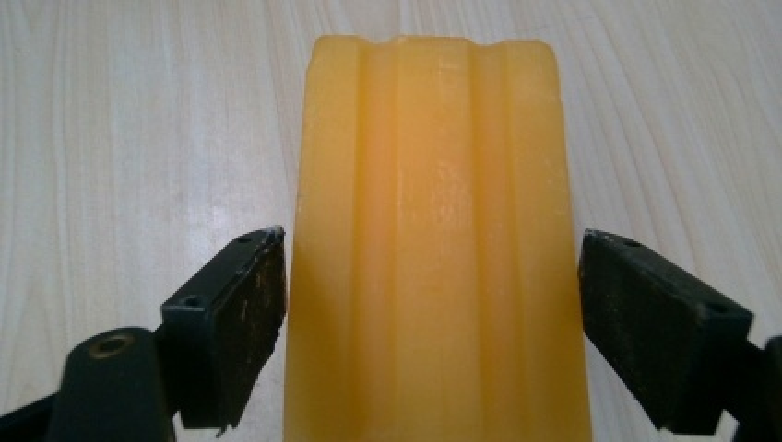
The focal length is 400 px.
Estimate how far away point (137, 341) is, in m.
0.062
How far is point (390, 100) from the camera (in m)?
0.113
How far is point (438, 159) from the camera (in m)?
0.109
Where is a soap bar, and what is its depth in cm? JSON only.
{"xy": [436, 345], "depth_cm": 8.3}
